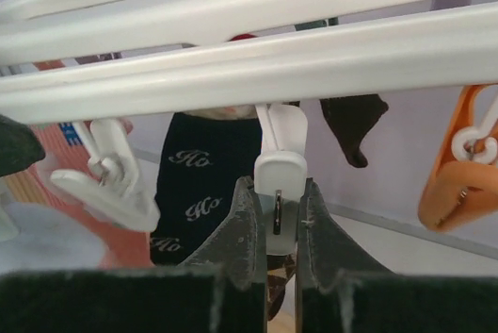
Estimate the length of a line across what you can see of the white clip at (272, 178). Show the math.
True size ≈ 1.6 cm
Edge pixels: (254, 178), (305, 179)
Apparent size = √((305 − 254)² + (179 − 178)²) = 51 px
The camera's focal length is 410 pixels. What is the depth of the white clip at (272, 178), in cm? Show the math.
Distance = focal length × true size ÷ apparent size = 410 × 1.6 ÷ 51 = 12.9 cm
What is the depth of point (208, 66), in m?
0.125
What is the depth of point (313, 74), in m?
0.115
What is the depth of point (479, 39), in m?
0.102
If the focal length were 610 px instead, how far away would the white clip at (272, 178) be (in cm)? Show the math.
Distance = focal length × true size ÷ apparent size = 610 × 1.6 ÷ 51 = 19.1 cm
